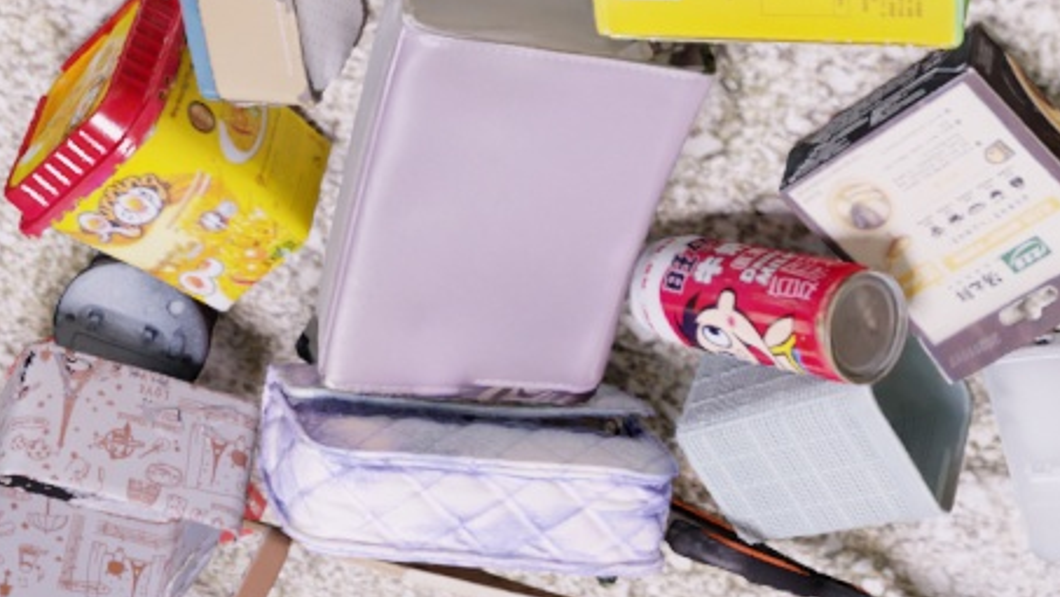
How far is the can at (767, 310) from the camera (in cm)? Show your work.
Endpoints: (633, 274), (907, 336)
True size ≈ 13.0 cm
Apparent size = √((907 − 633)² + (336 − 274)²) = 281 px
Focal length ≈ 2150 px
Distance from the camera = focal length × true size / apparent size = 2150 × 13.0 / 281 = 99.5 cm
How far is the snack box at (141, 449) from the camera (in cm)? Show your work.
Endpoints: (0, 404), (249, 473)
True size ≈ 14.7 cm
Apparent size = √((249 − 0)² + (473 − 404)²) = 258 px
Distance from the camera = focal length × true size / apparent size = 2150 × 14.7 / 258 = 122.5 cm
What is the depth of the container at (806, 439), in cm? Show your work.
Endpoints: (677, 443), (970, 419)
True size ≈ 14.2 cm
Apparent size = √((970 − 677)² + (443 − 419)²) = 294 px
Distance from the camera = focal length × true size / apparent size = 2150 × 14.2 / 294 = 103.8 cm
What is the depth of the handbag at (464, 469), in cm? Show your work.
Endpoints: (254, 456), (672, 488)
True size ≈ 20.4 cm
Apparent size = √((672 − 254)² + (488 − 456)²) = 419 px
Distance from the camera = focal length × true size / apparent size = 2150 × 20.4 / 419 = 104.7 cm
